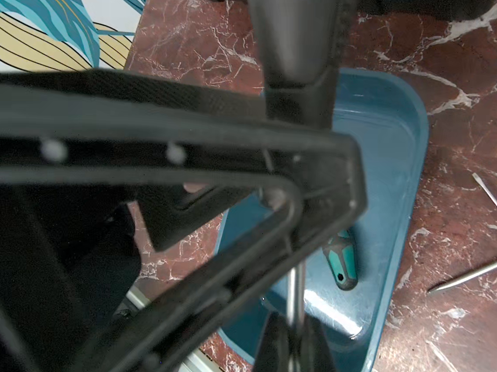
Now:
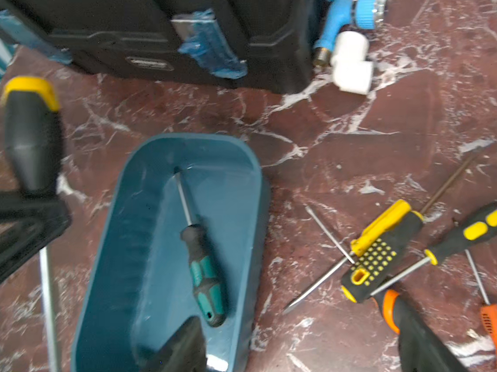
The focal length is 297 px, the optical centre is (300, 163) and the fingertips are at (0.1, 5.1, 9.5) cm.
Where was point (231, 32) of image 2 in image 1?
out of view
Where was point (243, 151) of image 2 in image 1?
[402, 91]
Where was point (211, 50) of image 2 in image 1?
out of view
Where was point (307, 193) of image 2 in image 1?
[474, 156]
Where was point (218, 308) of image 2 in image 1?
[350, 272]
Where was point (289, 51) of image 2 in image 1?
out of view
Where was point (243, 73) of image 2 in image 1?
out of view
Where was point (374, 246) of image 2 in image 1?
out of view
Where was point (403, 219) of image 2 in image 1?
out of view
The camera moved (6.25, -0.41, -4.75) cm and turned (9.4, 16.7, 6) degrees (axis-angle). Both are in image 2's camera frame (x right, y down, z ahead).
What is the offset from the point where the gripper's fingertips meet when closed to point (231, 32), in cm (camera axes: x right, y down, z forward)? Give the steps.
Match in image 1: out of view, so can't triangulate
Depth by eye: about 25.4 cm
Right of the camera: about -5.9 cm
Down from the camera: about -10.5 cm
Offset = (right, down, depth) - fingertips = (-5.9, -10.5, 25.4) - (0.1, 5.1, 9.5) = (-6.0, -15.6, 15.9) cm
Would the fingertips close on that exact spot? no
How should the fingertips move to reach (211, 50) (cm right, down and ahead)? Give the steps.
Match in image 1: out of view, so can't triangulate
Depth by eye: about 28.0 cm
Right of the camera: about -8.4 cm
Down from the camera: about -10.0 cm
Offset = (right, down, depth) - fingertips = (-8.4, -10.0, 28.0) - (0.1, 5.1, 9.5) = (-8.5, -15.1, 18.5) cm
Would the fingertips close on that exact spot? no
